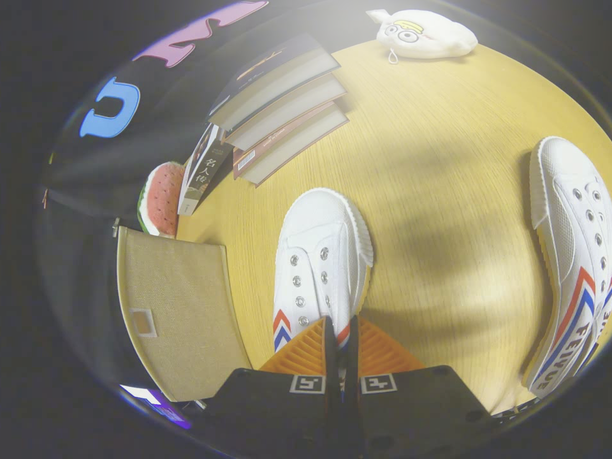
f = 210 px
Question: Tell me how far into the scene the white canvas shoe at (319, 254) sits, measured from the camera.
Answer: 16.1 centimetres

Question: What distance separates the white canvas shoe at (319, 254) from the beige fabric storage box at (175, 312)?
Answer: 21.5 centimetres

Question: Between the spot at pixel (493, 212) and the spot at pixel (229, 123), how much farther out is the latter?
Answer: 10.3 centimetres

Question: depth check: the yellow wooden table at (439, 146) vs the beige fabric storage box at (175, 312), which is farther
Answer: The beige fabric storage box

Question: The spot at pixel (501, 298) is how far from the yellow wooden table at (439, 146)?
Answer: 16.6 centimetres

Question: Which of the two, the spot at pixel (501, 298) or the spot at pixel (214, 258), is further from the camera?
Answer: The spot at pixel (214, 258)

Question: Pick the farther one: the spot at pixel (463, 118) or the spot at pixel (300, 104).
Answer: The spot at pixel (300, 104)

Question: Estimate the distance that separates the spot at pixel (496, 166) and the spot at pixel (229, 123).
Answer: 29.3 centimetres

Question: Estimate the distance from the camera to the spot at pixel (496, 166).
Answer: 11.6 centimetres

